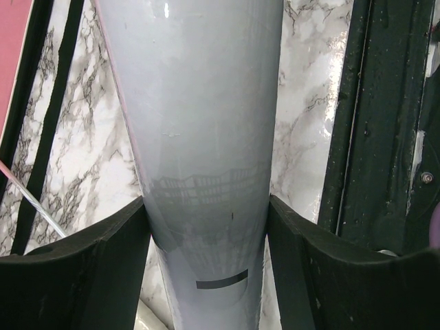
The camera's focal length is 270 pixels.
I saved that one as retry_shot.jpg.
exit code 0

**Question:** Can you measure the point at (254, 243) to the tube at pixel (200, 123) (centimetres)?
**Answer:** 6.5

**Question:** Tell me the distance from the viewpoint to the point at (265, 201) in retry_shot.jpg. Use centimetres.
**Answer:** 11.8

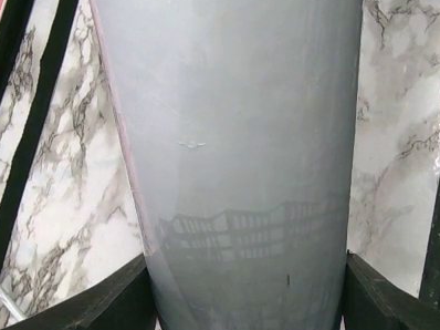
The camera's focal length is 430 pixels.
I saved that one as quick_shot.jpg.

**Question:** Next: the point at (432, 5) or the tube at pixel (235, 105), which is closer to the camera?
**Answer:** tube at pixel (235, 105)

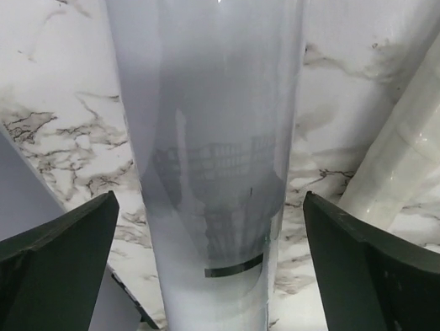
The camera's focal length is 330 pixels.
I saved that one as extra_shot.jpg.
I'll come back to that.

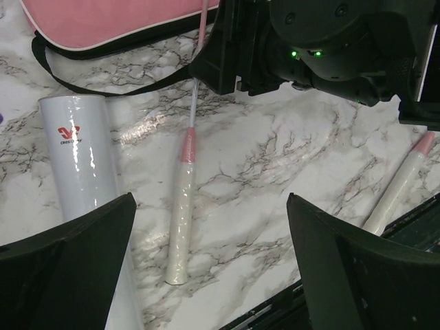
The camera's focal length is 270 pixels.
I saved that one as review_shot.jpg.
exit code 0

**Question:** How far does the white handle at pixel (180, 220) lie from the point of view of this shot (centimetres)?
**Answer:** 34.7

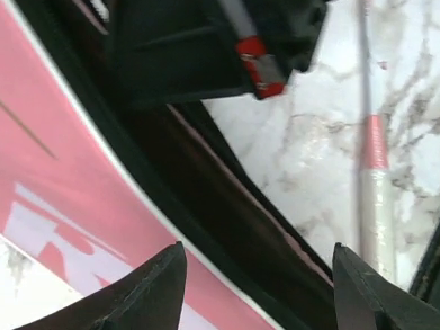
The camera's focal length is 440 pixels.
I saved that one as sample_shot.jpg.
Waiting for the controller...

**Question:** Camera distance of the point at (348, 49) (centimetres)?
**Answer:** 36.4

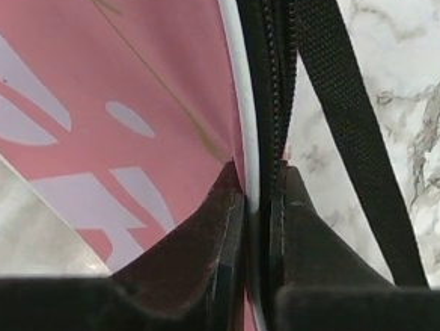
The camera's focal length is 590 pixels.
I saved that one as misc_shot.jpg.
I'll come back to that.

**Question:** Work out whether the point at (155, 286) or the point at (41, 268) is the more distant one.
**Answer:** point at (41, 268)

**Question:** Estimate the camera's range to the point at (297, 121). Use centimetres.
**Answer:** 33.9

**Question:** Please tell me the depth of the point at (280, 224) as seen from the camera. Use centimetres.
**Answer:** 10.4

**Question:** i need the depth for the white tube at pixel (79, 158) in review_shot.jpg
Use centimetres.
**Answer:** 27.6

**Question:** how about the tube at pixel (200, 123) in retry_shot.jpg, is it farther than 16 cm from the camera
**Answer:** No.

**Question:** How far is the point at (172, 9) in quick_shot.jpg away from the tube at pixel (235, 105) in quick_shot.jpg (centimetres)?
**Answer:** 2.1

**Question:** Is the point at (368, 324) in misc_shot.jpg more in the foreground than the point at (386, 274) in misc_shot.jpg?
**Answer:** Yes.

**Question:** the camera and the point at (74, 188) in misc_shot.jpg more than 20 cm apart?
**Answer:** Yes.

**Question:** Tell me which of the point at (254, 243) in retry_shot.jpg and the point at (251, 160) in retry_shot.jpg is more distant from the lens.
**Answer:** point at (254, 243) in retry_shot.jpg

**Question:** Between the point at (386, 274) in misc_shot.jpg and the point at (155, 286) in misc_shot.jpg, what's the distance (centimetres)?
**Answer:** 32.3

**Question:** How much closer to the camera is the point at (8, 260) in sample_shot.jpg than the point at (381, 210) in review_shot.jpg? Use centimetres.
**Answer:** 10.0

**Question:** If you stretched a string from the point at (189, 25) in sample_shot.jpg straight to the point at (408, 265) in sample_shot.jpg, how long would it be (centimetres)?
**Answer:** 30.4

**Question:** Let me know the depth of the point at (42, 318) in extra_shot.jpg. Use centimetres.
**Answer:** 9.0

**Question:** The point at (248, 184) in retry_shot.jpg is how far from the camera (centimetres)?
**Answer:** 10.3

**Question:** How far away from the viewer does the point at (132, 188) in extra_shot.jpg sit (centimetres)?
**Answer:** 21.0

